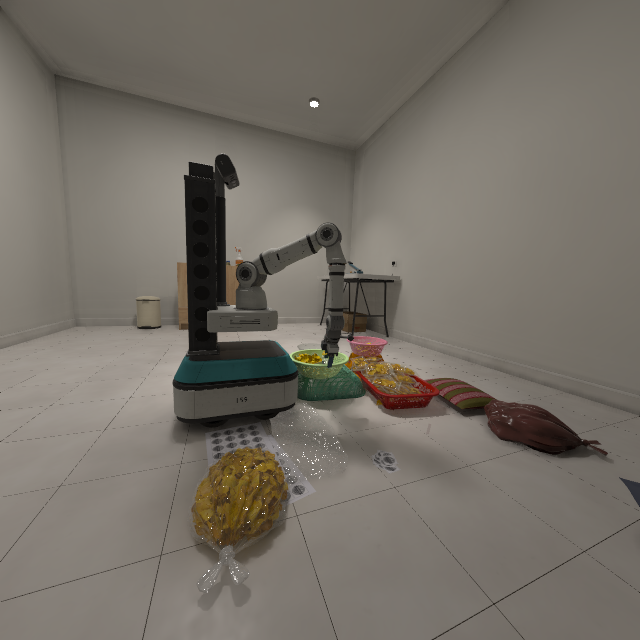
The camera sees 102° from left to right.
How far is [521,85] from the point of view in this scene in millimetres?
1803

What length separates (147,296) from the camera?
3.075 meters

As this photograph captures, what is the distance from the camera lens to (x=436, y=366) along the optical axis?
2.012 metres

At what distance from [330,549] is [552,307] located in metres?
1.906

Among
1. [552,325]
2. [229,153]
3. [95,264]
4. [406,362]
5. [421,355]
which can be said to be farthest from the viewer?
[229,153]

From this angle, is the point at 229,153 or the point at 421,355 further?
the point at 229,153

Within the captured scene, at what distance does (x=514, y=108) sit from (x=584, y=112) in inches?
19.40

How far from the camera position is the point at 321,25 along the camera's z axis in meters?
2.109

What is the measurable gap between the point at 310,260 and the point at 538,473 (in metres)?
3.553

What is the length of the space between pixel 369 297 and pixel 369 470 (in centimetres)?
300.7

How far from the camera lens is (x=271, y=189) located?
3646 millimetres

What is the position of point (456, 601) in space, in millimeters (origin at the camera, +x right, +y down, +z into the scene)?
(258, 533, 488)

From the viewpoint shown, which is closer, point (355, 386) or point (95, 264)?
point (355, 386)

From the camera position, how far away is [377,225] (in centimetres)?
347.2

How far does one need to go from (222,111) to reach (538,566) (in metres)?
4.439

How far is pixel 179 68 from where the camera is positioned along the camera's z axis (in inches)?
101.97

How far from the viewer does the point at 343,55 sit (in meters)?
2.373

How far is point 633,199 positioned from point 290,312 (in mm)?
3404

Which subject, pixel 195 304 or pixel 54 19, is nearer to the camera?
pixel 195 304

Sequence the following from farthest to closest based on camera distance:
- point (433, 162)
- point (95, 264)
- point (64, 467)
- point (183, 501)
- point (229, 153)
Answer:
point (229, 153) → point (95, 264) → point (433, 162) → point (64, 467) → point (183, 501)

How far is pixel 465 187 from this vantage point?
7.290 feet

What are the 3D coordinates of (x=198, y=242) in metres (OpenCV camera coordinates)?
(-0.492, -0.314, 1.043)

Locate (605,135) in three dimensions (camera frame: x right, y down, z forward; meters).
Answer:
(1.565, -1.011, 1.413)
